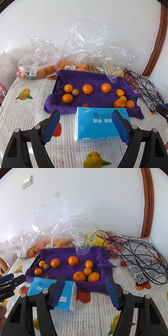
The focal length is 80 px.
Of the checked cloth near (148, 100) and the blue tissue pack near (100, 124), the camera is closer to the blue tissue pack.
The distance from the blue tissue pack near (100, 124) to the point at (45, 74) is 339 millimeters.
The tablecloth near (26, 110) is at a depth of 213 millimeters.
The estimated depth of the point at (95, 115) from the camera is 183 millimeters.
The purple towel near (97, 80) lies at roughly 392 millimeters from the camera.
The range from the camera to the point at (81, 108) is 198 millimeters.
